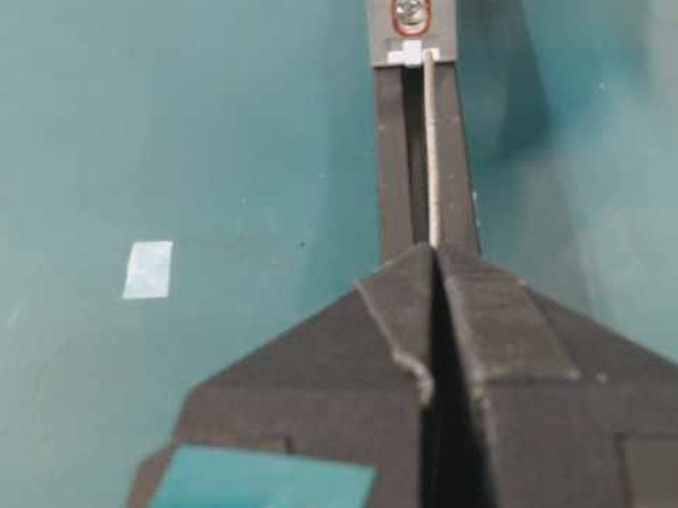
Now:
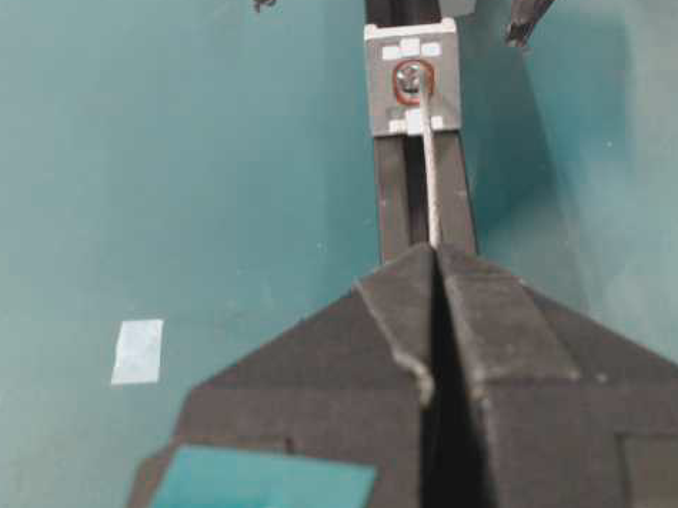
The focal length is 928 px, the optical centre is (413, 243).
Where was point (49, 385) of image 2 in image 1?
[64, 301]
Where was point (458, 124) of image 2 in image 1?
[454, 56]
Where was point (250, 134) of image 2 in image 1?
[256, 70]
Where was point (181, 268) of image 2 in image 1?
[189, 195]
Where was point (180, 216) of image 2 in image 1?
[188, 145]
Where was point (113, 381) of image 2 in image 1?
[124, 296]
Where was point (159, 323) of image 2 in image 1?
[168, 244]
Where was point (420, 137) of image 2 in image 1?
[418, 70]
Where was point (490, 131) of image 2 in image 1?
[488, 70]
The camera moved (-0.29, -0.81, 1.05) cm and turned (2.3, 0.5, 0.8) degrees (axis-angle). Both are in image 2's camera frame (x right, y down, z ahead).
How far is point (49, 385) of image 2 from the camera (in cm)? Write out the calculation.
Same point in image 1: (64, 301)
Lens distortion: small
Corrected for the turn = (64, 301) rotated by (-2.3, -0.5, -0.8) degrees = (55, 344)
Shift in y = 344 - 385 = -41 px
Pixels from centre = 344 - 243 = 101 px
Depth = (focal length * move down - pixels from centre * move ahead) / shift = (928 * (-0.81) - 101 * 1.05) / (-41) = (-751.68 - 106.05) / (-41) = -857.73 / (-41) = 20.9 cm
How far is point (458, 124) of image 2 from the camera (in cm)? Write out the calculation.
Same point in image 1: (454, 56)
Lens distortion: small
Corrected for the turn = (454, 56) rotated by (-2.3, -0.5, -0.8) degrees = (443, 94)
Shift in y = 94 - 124 = -30 px
Pixels from centre = 94 - 243 = -149 px
Depth = (focal length * move down - pixels from centre * move ahead) / shift = (928 * (-0.81) - (-149) * 1.05) / (-30) = (-751.68 - (-156.45)) / (-30) = -595.23 / (-30) = 19.8 cm
